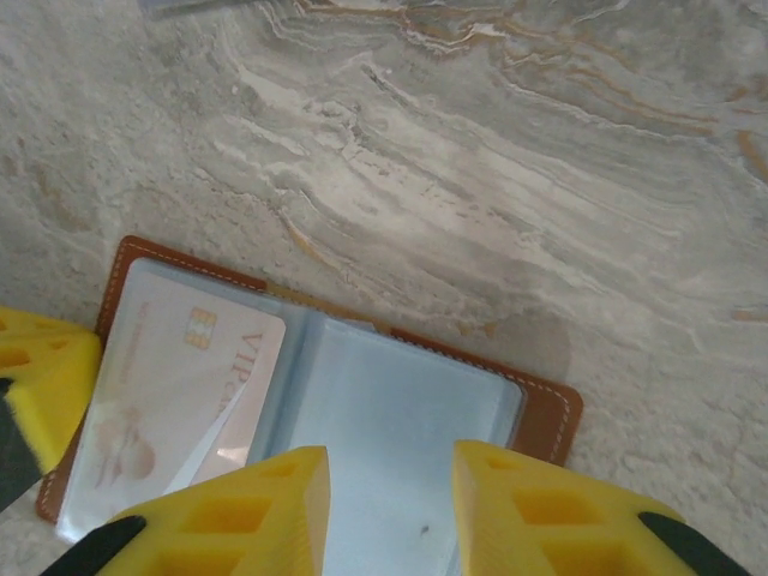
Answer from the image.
From the camera's viewpoint, on which side of the white credit card at pixel [187, 353] is the wallet at pixel [550, 413] located: left or right? Answer: right
To tow the white credit card at pixel [187, 353] toward the nearer side edge of the picture, do you pull it right? Answer: no
